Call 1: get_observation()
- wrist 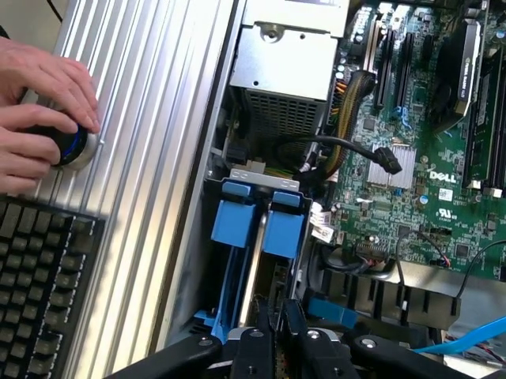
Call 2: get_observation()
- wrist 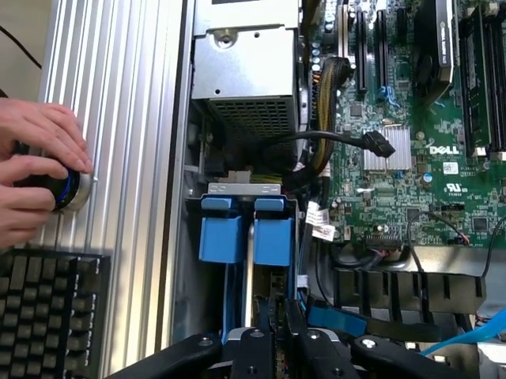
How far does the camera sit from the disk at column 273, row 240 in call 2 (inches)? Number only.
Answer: 7.1
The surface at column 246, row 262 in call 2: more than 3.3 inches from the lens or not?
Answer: yes
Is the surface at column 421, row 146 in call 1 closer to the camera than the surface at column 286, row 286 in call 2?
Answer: no
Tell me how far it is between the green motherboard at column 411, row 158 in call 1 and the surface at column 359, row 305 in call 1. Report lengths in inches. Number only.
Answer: 6.5
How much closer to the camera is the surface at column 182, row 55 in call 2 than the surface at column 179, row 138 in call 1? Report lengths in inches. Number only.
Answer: 7.3
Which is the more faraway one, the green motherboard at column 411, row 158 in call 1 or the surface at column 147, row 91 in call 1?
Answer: surface at column 147, row 91 in call 1
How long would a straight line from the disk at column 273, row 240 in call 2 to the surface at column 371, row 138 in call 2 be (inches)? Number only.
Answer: 4.9
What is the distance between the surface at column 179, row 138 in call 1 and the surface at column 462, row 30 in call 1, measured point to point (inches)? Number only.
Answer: 12.1
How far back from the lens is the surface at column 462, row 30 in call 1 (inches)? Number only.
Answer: 11.0
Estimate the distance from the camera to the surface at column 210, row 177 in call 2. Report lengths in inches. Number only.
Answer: 8.5
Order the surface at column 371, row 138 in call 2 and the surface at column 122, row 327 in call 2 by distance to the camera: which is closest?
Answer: surface at column 371, row 138 in call 2
